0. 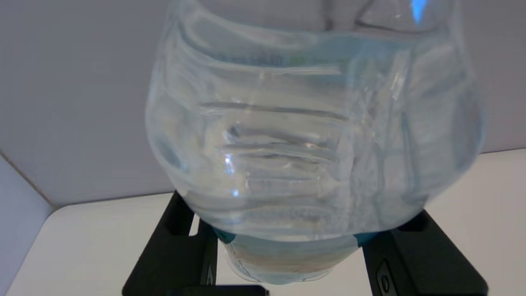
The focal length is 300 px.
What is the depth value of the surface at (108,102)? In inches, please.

13.2 inches

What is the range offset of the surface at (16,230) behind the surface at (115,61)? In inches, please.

3.1 inches

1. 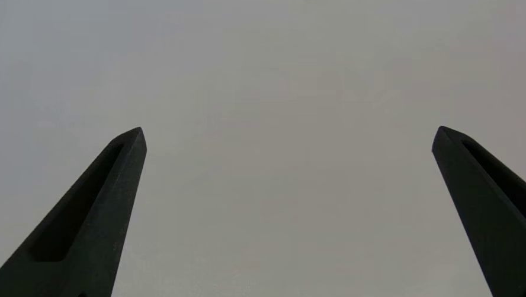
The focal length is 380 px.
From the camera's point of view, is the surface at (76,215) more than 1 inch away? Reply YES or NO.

YES

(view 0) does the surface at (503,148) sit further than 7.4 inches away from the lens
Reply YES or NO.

YES

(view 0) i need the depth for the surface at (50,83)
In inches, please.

12.4 inches

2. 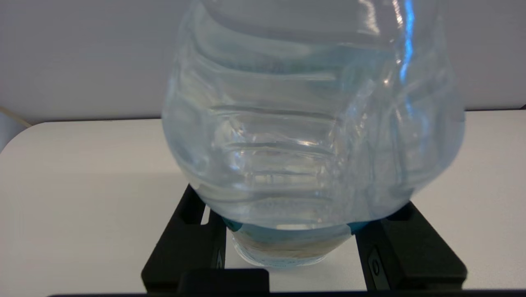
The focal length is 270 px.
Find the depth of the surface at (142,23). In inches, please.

5.8 inches

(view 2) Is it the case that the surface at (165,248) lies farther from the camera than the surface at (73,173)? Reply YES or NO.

NO

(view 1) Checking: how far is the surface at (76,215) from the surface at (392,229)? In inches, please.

7.1 inches

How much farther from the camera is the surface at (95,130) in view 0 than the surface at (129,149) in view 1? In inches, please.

10.0 inches

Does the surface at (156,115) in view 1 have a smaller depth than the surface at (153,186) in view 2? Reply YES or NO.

NO

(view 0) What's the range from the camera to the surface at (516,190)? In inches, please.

15.4 inches

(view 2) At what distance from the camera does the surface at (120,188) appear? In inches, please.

7.7 inches

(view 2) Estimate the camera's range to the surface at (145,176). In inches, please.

7.8 inches

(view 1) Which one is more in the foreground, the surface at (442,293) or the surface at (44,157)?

the surface at (442,293)

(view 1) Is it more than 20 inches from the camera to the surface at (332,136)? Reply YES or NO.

NO

